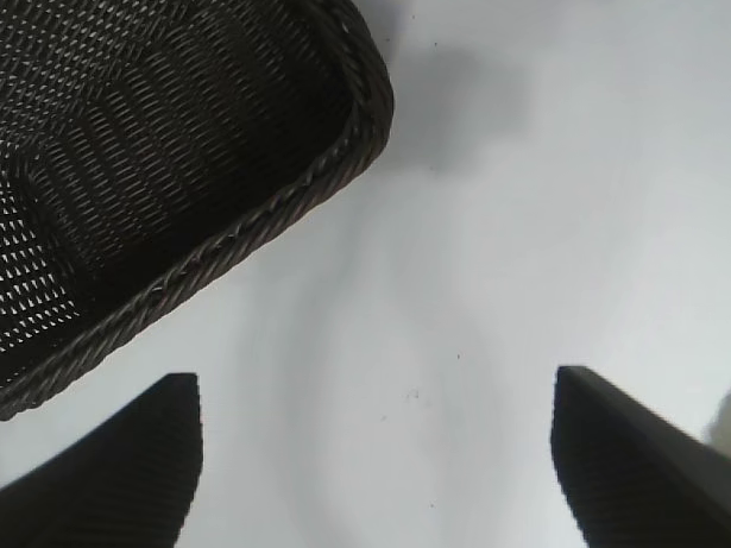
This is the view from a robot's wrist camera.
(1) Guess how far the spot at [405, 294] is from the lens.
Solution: about 338 millimeters
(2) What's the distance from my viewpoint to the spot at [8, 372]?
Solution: about 336 millimeters
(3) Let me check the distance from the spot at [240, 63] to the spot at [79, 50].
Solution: about 87 millimeters
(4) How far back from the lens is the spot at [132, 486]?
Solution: about 92 millimeters
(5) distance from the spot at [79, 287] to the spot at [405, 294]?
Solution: about 200 millimeters
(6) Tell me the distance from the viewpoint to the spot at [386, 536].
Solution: about 338 millimeters
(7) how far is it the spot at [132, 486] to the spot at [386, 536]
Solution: about 274 millimeters
